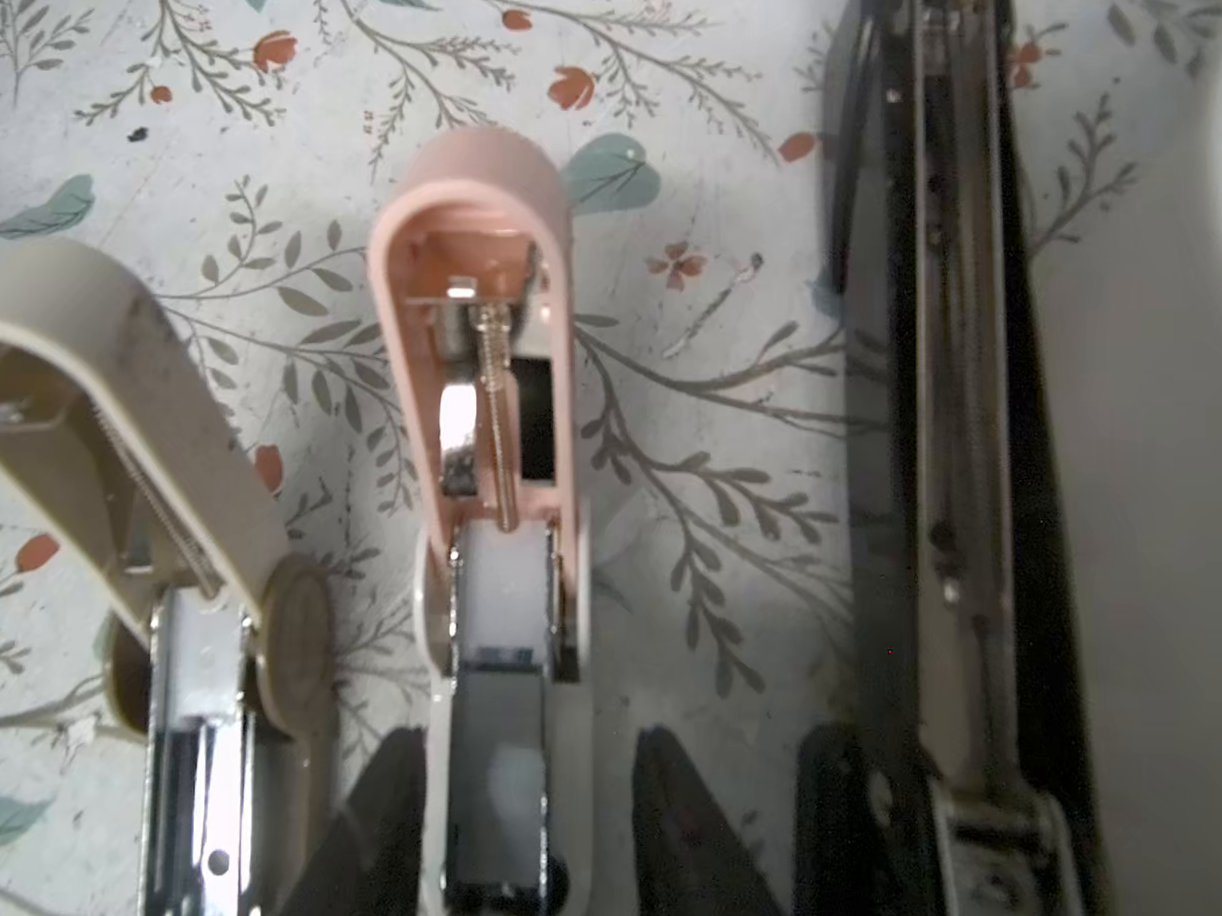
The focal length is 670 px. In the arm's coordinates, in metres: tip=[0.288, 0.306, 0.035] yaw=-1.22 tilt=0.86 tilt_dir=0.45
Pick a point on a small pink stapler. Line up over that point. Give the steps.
Small pink stapler: pixel (469, 258)
Going straight down, the gripper lands at: (527, 760)
Offset right in the picture ≈ -0.002 m
Offset up in the picture ≈ 0.052 m
Picture right, in the arm's axes = (cos(yaw), sin(yaw)) = (cos(-1.22), sin(-1.22)) = (0.344, -0.939)
Picture up, in the arm's axes = (-sin(yaw), cos(yaw)) = (0.939, 0.344)
Move = offset right · picture right + offset up · picture up = -0.002 · (0.344, -0.939) + 0.052 · (0.939, 0.344) = (0.048, 0.020) m
New position = tip + move = (0.288, 0.306) + (0.048, 0.020) = (0.336, 0.326) m
Distance to move = √(0.048² + 0.020²) = 0.052 m
Lined up to begin with (within 0.02 m)? 0.052 ≥ 0.02, so no
